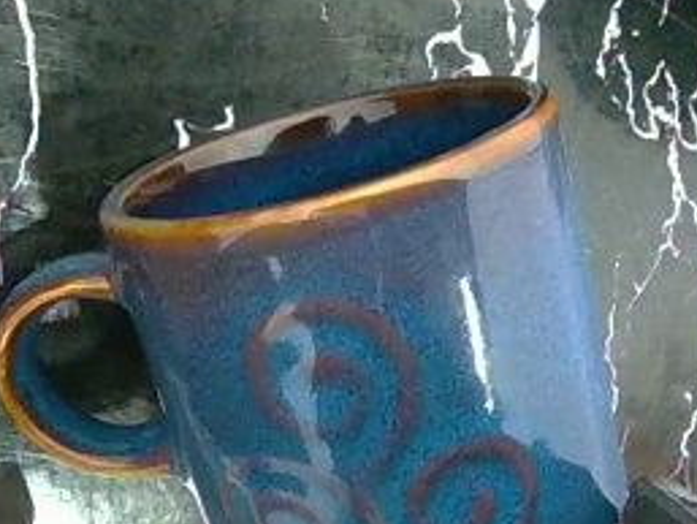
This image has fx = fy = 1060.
From the camera's point of view, is the dark blue swirl-patterned mug at (356, 427) more than 200 mm away? Reply YES or NO. -> NO.
From the camera's point of view, is the point at (652, 490) more than 330 mm away? Reply YES or NO. -> NO.
From the camera's point of view, is the point at (117, 80) more than 370 mm away? Reply YES or NO. -> NO.
From the camera's point of view, is the point at (568, 262) more than 70 mm away? Reply YES or NO. -> YES.
From the camera's point of view, is the point at (345, 476) more than 230 mm away? Reply YES or NO. -> NO.
From the camera's point of view, is the point at (66, 242) more than 100 mm away? Reply YES or NO. -> YES.
